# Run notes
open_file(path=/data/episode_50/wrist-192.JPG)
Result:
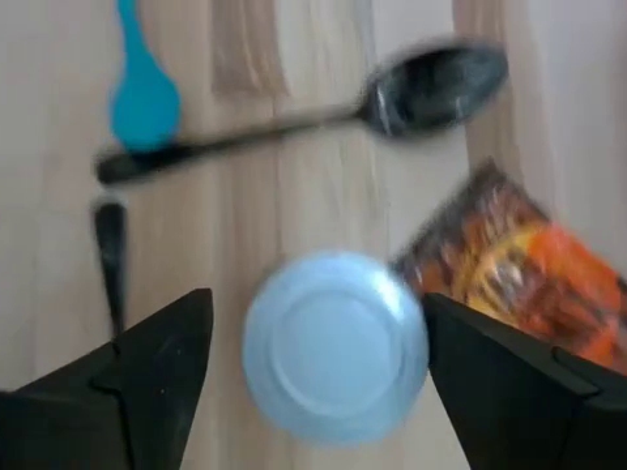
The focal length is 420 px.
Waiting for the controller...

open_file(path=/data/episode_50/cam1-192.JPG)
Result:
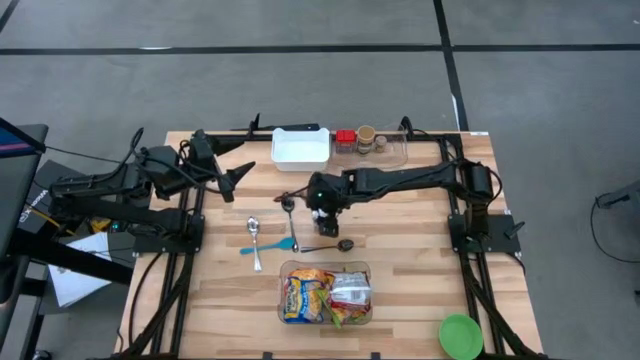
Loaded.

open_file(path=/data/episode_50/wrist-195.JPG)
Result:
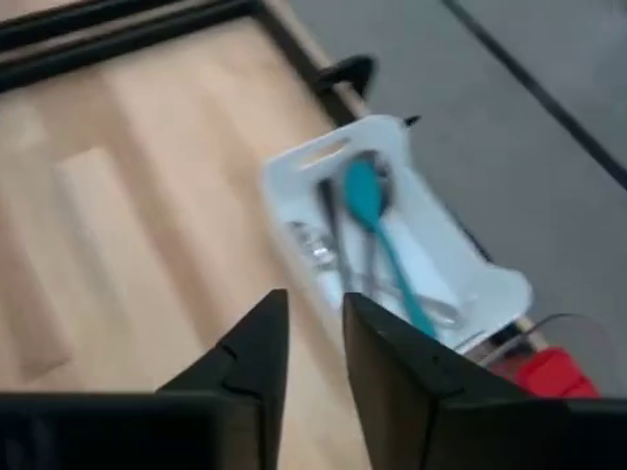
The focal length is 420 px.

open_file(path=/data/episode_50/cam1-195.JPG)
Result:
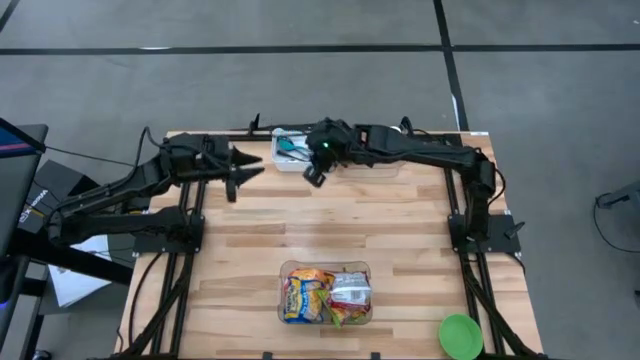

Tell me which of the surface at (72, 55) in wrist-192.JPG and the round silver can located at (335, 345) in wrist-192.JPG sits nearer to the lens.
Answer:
That would be the round silver can located at (335, 345) in wrist-192.JPG.
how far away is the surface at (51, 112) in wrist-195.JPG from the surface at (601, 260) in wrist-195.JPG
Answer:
Looks like 173.4 centimetres.
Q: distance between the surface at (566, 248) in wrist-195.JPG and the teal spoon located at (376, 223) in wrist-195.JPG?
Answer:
approx 142.8 centimetres
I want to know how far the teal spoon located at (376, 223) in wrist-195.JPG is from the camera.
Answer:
The teal spoon located at (376, 223) in wrist-195.JPG sits about 40.2 centimetres away.
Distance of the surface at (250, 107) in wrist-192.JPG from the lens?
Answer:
Roughly 22.0 centimetres.
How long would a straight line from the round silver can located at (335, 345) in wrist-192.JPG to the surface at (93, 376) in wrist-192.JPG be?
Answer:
Roughly 5.2 centimetres.
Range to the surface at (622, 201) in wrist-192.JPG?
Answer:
The camera is 23.2 centimetres from the surface at (622, 201) in wrist-192.JPG.
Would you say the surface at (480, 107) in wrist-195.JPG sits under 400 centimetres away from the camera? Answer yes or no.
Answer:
yes
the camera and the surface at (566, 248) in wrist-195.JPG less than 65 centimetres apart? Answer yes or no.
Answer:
no
